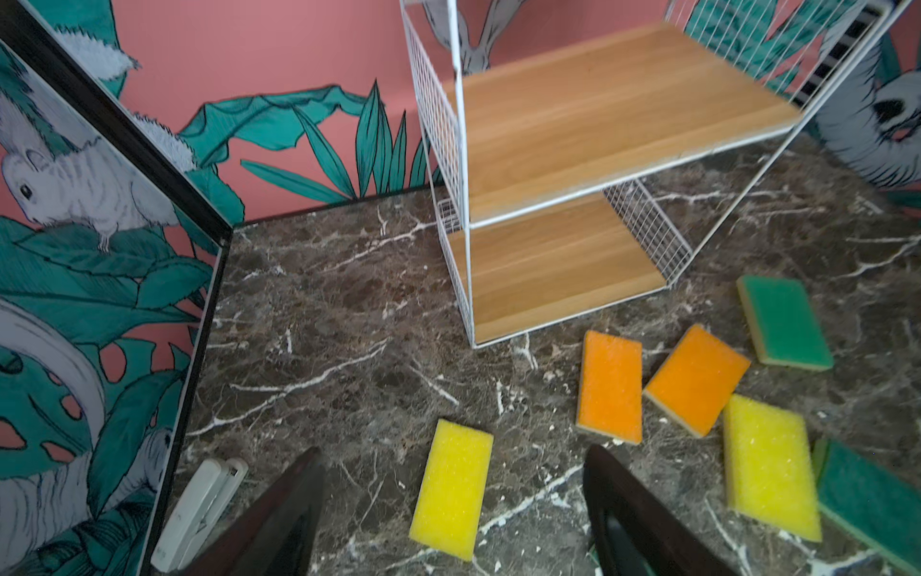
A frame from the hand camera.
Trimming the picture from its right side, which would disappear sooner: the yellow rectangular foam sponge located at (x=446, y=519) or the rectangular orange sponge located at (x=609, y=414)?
The rectangular orange sponge
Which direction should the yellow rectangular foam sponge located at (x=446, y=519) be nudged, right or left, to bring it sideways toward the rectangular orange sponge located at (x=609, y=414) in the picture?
Right
